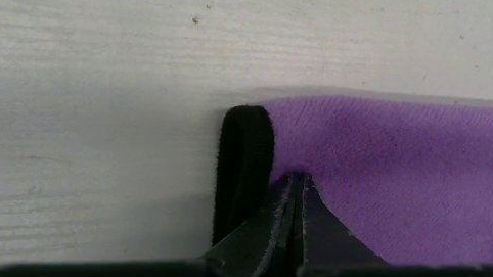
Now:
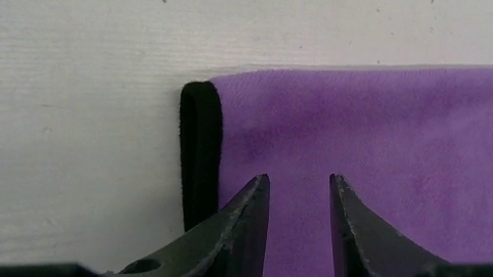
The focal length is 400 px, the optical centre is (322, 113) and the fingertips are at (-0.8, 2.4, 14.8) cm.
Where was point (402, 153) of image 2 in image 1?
[482, 210]
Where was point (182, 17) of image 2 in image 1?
[217, 43]
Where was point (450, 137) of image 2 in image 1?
out of view
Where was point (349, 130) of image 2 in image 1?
[421, 176]
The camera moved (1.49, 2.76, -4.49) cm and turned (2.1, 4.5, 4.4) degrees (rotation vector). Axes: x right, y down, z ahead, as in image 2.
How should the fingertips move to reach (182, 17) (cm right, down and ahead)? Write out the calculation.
In image 1: (217, 43)
Lens distortion: small
Corrected for the turn = (217, 43) rotated by (-2.1, -4.5, -4.4) degrees = (179, 66)
Parallax in y = 66 - 17 = 49 px
Pixels from centre = 66 - 113 = -47 px
Depth = (focal length × move down - pixels from centre × move ahead) / parallax = (400 × 2.76 - (-47) × (-4.49)) / 49 = (1104 - 211.03) / 49 = 892.97 / 49 = 18.2 cm
Right of the camera = (x - centre x) × depth / focal length = (182 - 322) × 18.2 / 400 = -6.4 cm
Down from the camera = (y - centre y) × depth / focal length = (17 - 113) × 18.2 / 400 = -4.4 cm
Offset = (right, down, depth) - fingertips = (-6.4, -4.4, 18.2) - (-0.8, 2.4, 14.8) = (-5.6, -6.8, 3.4) cm
Would the fingertips close on that exact spot? no
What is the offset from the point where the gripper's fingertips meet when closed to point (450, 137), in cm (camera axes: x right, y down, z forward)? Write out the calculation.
In image 1: out of view, so can't triangulate
Depth ≈ 25.6 cm
Right of the camera = (x - centre x) × depth / focal length = (450 - 322) × 25.6 / 400 = 8.2 cm
Down from the camera = (y - centre y) × depth / focal length = (137 - 113) × 25.6 / 400 = 1.5 cm
Offset = (right, down, depth) - fingertips = (8.2, 1.5, 25.6) - (-0.8, 2.4, 14.8) = (9.0, -0.9, 10.8) cm
Would the fingertips close on that exact spot? no
